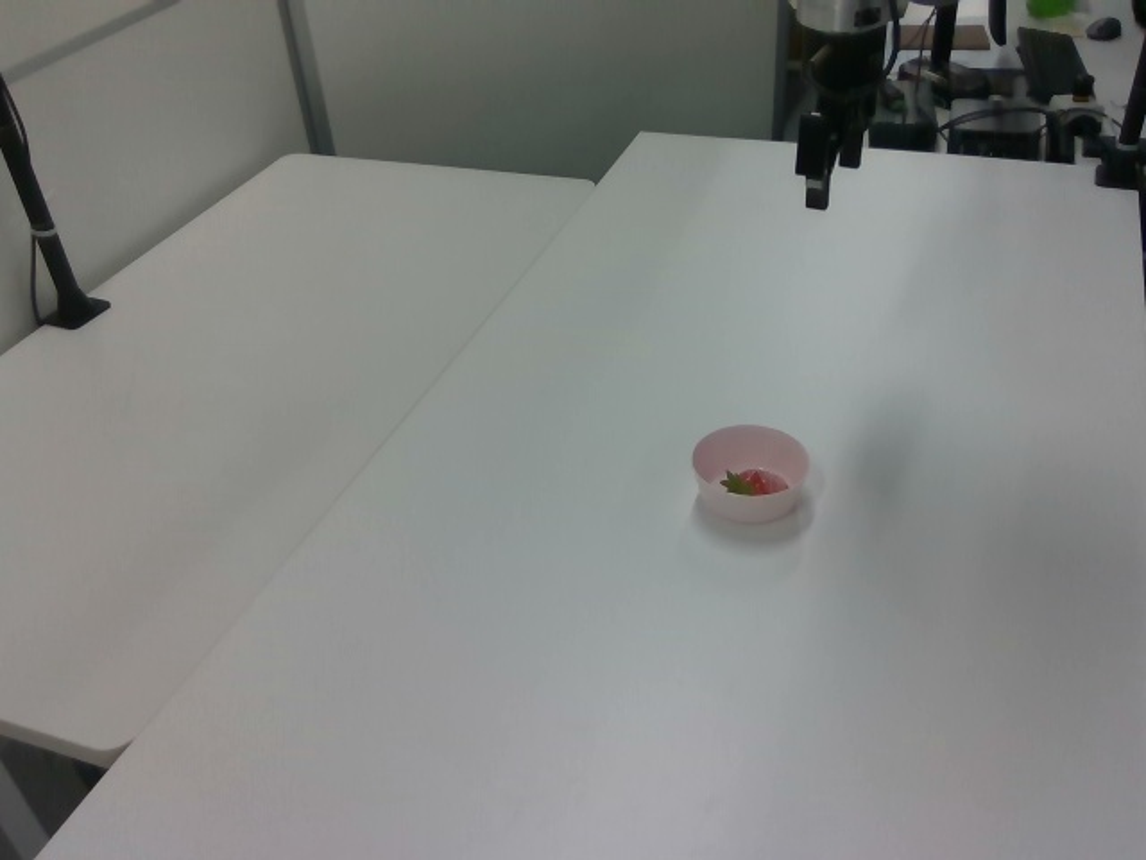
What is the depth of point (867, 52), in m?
0.976
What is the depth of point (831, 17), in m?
0.950
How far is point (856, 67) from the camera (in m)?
0.981
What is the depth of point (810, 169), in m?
1.019
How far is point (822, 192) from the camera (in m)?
1.051
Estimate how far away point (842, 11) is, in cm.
94.4
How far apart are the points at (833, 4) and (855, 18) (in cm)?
2.3
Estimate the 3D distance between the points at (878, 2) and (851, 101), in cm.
10.9
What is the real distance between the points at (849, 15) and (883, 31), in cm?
5.8
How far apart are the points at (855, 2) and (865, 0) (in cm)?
0.9
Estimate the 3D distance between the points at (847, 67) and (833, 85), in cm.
2.0
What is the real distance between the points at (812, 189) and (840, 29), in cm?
15.1
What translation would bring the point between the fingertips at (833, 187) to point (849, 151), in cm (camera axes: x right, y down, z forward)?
2.0, -4.0, 1.6
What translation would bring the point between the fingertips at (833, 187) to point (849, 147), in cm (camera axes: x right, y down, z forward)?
2.0, -4.3, 1.3
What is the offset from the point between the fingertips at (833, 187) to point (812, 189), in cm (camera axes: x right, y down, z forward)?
-3.3, 1.3, -5.1
